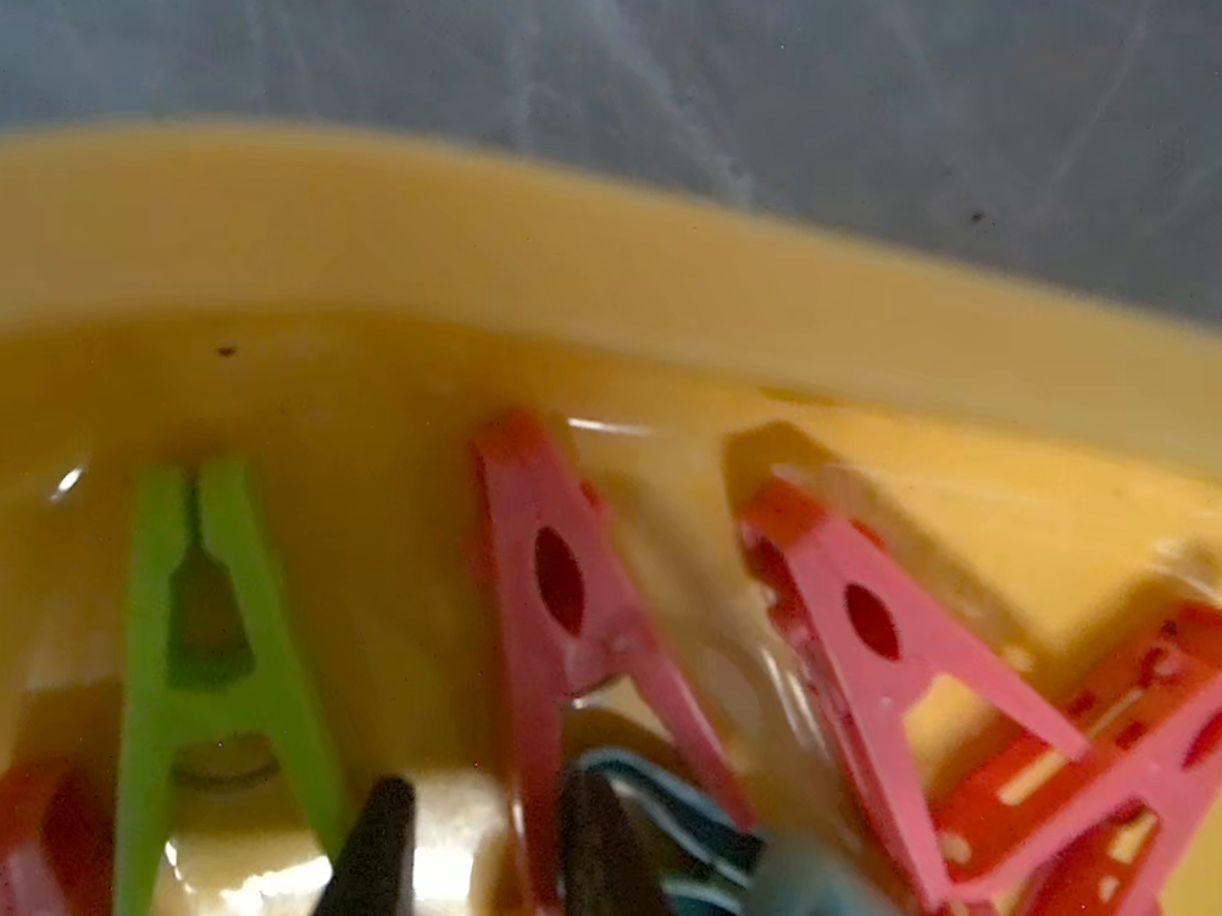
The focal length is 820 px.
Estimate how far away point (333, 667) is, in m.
0.092
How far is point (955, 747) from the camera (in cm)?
11.1
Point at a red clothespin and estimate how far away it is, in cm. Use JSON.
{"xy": [578, 631], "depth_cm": 9.3}
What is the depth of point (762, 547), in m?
0.100
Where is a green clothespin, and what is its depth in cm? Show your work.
Pixel: (204, 697)
Edge pixels: (124, 701), (322, 709)
Apparent span = sqrt((322 - 124)^2 + (709 - 701)^2) = 198 px
True span ≈ 2.0 cm
Distance from the camera = focal length * true span / apparent span = 820 * 2.0 / 198 = 8.3 cm
